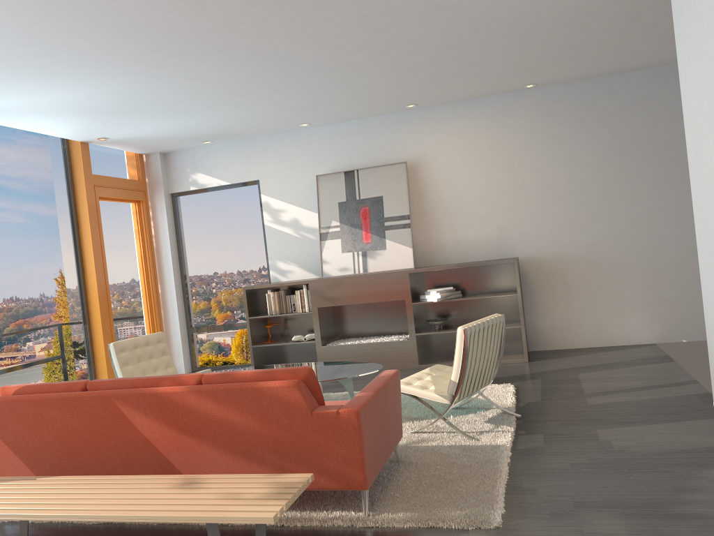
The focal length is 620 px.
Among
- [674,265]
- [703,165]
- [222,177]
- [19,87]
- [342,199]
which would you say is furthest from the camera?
[222,177]

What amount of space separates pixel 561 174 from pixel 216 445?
5509 mm

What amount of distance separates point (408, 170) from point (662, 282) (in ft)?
10.7

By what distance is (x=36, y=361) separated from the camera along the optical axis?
6.76 meters

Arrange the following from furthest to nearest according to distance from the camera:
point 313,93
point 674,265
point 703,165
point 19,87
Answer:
point 674,265, point 313,93, point 19,87, point 703,165

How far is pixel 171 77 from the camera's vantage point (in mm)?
5472

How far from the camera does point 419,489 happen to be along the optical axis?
3.54m

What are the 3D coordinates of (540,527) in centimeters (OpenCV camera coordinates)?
(89, 128, 299)

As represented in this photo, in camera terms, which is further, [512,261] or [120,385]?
[512,261]

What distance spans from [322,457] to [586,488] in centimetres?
145

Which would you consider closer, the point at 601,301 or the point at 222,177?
the point at 601,301

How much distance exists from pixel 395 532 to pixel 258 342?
16.8 ft

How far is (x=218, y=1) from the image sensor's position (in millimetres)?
4017

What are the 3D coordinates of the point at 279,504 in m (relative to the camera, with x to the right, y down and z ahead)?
(-0.34, 1.06, 2.73)

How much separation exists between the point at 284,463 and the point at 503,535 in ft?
3.81

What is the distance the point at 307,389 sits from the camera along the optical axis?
127 inches

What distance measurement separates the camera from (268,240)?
844 cm

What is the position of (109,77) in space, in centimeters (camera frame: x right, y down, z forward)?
(-211, -158, 527)

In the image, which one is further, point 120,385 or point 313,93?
point 313,93

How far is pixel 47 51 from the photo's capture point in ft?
14.9

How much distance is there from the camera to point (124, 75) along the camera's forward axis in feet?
17.2

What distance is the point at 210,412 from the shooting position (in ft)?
10.9

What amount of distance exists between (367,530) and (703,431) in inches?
94.8
